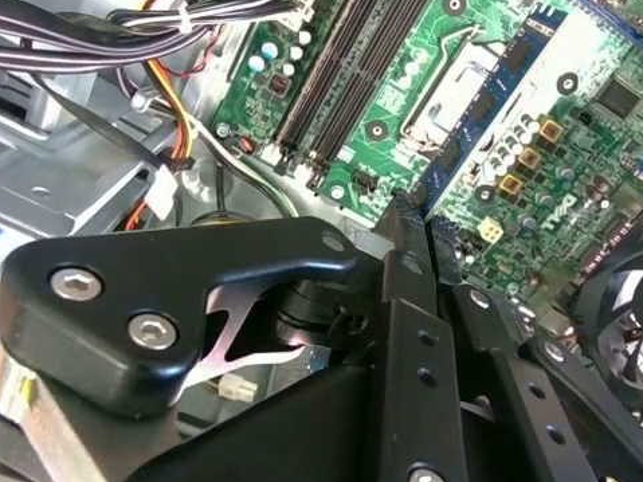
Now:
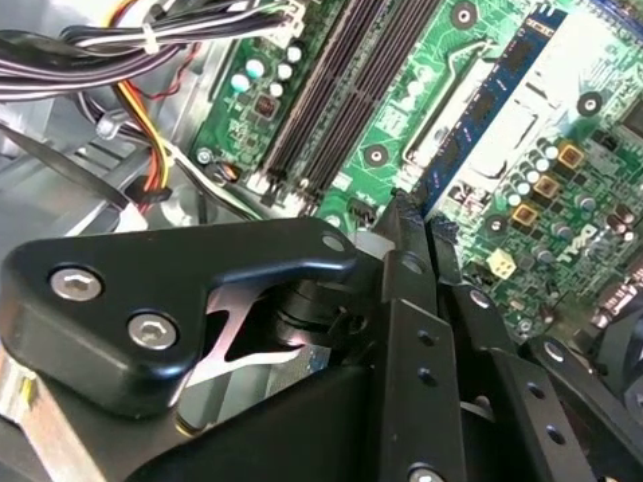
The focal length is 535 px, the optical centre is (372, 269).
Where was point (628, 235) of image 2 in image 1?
[604, 203]
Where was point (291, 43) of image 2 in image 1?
[303, 27]
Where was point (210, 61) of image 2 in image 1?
[229, 44]
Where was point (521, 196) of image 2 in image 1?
[507, 167]
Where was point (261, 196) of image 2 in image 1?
[273, 167]
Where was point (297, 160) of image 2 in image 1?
[306, 134]
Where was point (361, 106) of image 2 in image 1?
[363, 85]
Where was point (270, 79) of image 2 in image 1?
[283, 60]
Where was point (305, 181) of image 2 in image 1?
[313, 153]
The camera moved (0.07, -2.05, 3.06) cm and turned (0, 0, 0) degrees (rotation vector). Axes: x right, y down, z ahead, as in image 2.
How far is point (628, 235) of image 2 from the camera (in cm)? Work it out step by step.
In image 1: (604, 203)
Lens distortion: small
With the camera's turn undone = (604, 203) rotated by (0, 0, 0) degrees = (604, 203)
Parallax in y = 203 - 235 = -32 px
Pixels from centre = 203 - 269 = -66 px
Depth = (focal length * move down - pixels from centre * move ahead) / parallax = (535 * (-2.05) - (-66) * 3.06) / (-32) = (-1096.75 - (-201.96)) / (-32) = -894.79 / (-32) = 28.0 cm
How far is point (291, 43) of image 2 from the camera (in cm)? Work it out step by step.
In image 1: (303, 27)
Lens distortion: small
With the camera's turn undone = (303, 27) rotated by (0, 0, 0) degrees = (303, 27)
Parallax in y = 27 - 43 = -16 px
Pixels from centre = 27 - 269 = -242 px
Depth = (focal length * move down - pixels from centre * move ahead) / parallax = (535 * (-2.05) - (-242) * 3.06) / (-16) = (-1096.75 - (-740.52)) / (-16) = -356.23 / (-16) = 22.3 cm
